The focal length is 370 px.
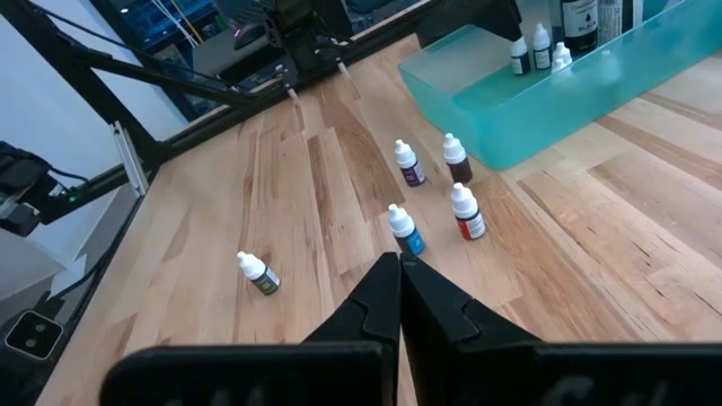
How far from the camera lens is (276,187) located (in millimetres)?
469

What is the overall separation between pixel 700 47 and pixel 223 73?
0.903 meters

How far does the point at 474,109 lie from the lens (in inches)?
16.22

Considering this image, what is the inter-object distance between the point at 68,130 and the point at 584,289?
10.587ft

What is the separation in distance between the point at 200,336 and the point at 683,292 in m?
0.353

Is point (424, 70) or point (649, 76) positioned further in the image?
point (424, 70)

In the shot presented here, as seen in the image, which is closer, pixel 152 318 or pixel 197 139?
pixel 152 318

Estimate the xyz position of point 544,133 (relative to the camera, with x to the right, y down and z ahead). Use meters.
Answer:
(0.149, -0.059, 0.307)

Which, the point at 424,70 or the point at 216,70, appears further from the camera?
the point at 216,70

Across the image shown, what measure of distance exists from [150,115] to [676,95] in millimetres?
2984

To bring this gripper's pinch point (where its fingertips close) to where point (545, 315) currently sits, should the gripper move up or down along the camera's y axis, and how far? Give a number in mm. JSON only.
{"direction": "down", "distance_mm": 48}

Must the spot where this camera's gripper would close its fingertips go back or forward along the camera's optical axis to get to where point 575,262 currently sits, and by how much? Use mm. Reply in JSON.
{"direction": "forward", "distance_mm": 124}

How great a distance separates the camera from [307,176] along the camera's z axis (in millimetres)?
457

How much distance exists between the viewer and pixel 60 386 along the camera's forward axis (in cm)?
35.3

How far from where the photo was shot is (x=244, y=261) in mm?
306

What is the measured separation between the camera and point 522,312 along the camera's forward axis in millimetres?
224

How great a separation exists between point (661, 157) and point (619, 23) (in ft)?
0.517

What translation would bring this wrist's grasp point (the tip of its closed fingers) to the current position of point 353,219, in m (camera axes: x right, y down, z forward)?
(-0.024, -0.003, 0.249)

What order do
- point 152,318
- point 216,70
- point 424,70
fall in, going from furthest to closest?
point 216,70
point 424,70
point 152,318

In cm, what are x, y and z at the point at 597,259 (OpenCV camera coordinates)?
(14.5, 3.5, 22.8)

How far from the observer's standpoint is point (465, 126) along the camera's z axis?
1.036 feet

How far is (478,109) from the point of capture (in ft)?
1.341

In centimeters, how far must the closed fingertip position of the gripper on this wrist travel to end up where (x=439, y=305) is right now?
3.8

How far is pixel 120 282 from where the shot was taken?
17.91 inches

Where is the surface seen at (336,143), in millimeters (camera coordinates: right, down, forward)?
(-41, -81, 492)

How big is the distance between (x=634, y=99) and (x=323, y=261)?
1.017 feet

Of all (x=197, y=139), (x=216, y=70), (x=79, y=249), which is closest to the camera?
(x=197, y=139)
